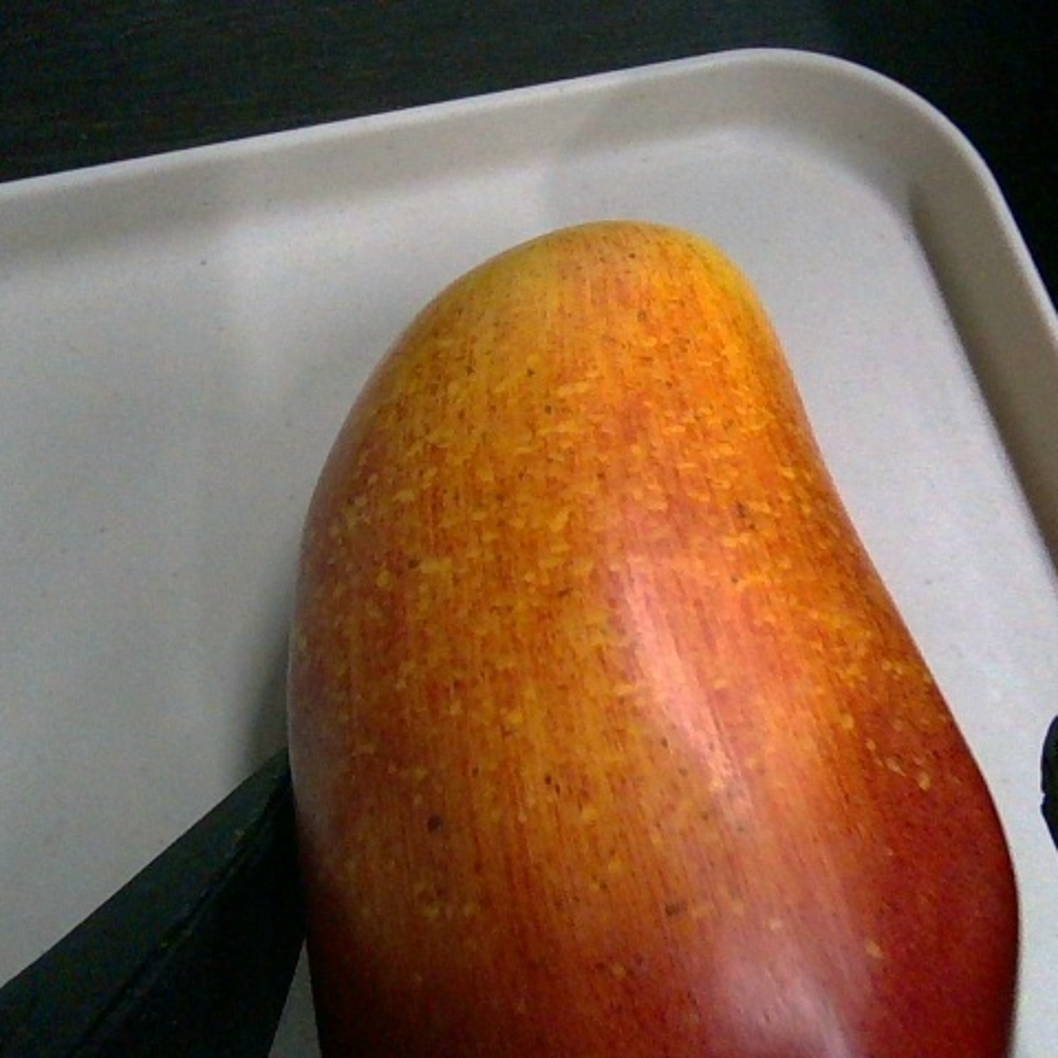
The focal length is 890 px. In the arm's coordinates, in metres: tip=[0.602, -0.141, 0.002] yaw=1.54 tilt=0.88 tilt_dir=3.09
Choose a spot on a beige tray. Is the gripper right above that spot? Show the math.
Beige tray: at (76, 444)
Going straight down, the gripper lands at: (680, 749)
Gap right in the picture ≈ -0.082 m
Gap up in the picture ≈ 0.046 m
Picture right, in the arm's axes = (cos(yaw), sin(yaw)) = (cos(1.54), sin(1.54)) = (0.031, 1.000)
Picture up, in the arm's axes = (-sin(yaw), cos(yaw)) = (-1.000, 0.031)
Move = gap right × picture right + gap up × picture up = -0.082 × (0.031, 1.000) + 0.046 × (-1.000, 0.031) = (-0.049, -0.081) m
Target = tip + move = (0.602, -0.141) + (-0.049, -0.081) = (0.553, -0.222) m
Length of the move = √((-0.049)² + (-0.081)²) = 0.095 m
Lined up (within 0.02 m)? 0.095 ≥ 0.02, so no
